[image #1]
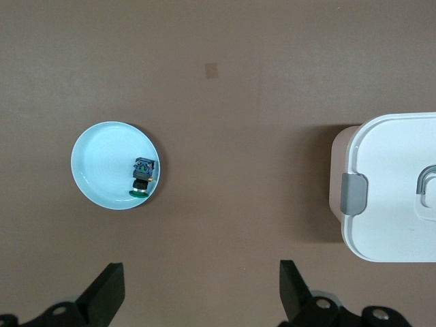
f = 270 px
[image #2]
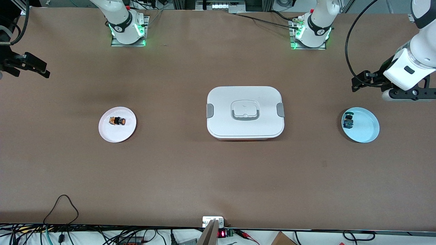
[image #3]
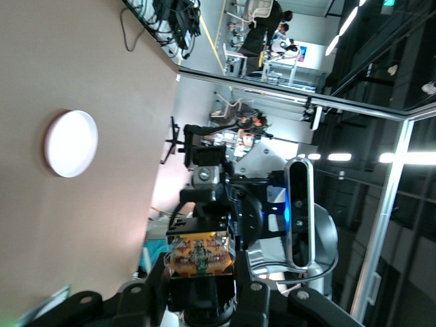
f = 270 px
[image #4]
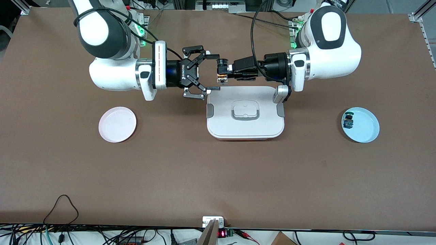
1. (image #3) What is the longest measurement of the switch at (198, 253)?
roughly 1.2 inches
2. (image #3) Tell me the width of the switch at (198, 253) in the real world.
roughly 0.8 inches
